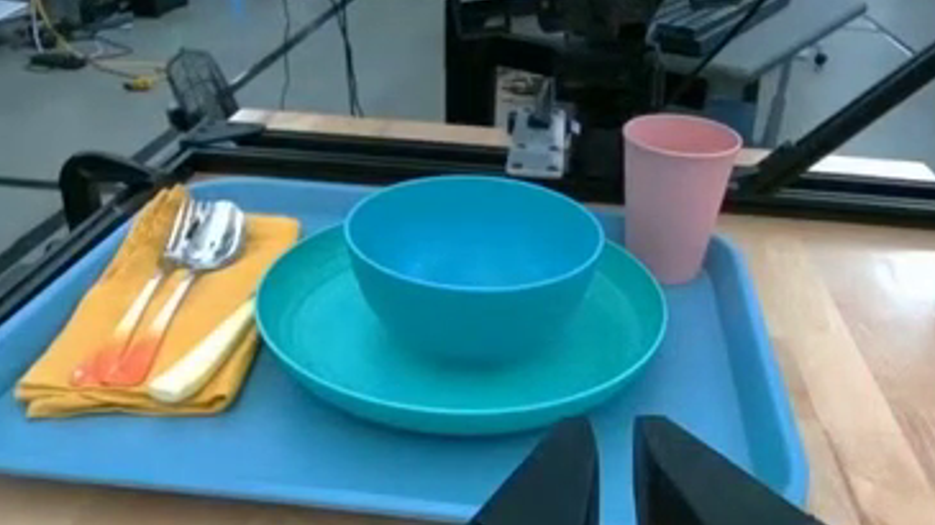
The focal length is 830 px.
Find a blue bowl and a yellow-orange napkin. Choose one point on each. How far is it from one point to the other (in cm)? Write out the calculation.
Blue bowl: pixel (475, 249), depth ≈ 53.0 cm
Yellow-orange napkin: pixel (57, 400), depth ≈ 43.4 cm
Offset across the image ≈ 23.0 cm
Depth offset = 53.0 - 43.4 = 9.6 cm
Total distance = sqrt(offset across the image^2 + depth offset^2) = sqrt(23.0^2 + 9.6^2) = 24.9 cm
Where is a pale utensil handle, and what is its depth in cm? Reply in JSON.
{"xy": [195, 367], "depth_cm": 45.4}
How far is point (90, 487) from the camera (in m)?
0.397
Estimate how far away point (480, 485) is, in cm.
41.4
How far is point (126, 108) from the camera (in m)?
3.280
